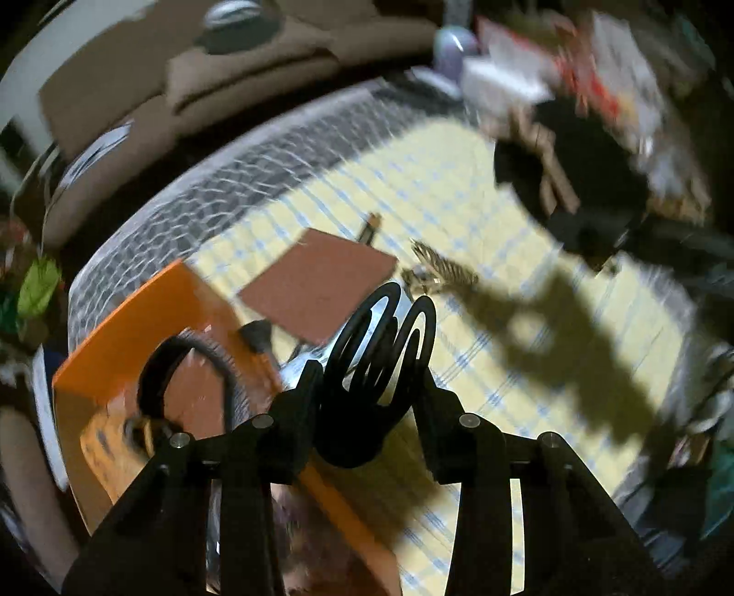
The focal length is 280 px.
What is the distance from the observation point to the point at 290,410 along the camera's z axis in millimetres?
86

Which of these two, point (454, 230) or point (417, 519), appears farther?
point (454, 230)

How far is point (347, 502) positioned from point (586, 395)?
0.261m

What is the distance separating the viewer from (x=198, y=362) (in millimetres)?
246

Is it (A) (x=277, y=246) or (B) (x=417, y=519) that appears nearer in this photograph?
(B) (x=417, y=519)

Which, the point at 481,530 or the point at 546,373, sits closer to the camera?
the point at 481,530

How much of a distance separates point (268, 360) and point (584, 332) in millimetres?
341

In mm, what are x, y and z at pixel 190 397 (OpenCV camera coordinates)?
(-171, 93, 233)

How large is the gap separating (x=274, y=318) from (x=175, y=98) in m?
0.826

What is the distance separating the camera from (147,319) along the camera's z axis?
8.27 inches

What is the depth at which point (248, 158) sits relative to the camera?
409mm

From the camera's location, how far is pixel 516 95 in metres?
0.354

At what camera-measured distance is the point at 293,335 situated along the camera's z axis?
26.6 centimetres

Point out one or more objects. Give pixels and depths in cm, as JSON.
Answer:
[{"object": "table", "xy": [528, 294], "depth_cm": 27.4}, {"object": "orange box", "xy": [138, 312], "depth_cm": 19.8}]

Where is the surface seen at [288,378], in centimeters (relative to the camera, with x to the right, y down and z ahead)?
(-6.9, 7.0, 25.3)

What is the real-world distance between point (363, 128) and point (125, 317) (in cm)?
43.5

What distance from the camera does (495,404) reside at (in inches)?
9.14

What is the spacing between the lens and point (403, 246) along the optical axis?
30.9 cm
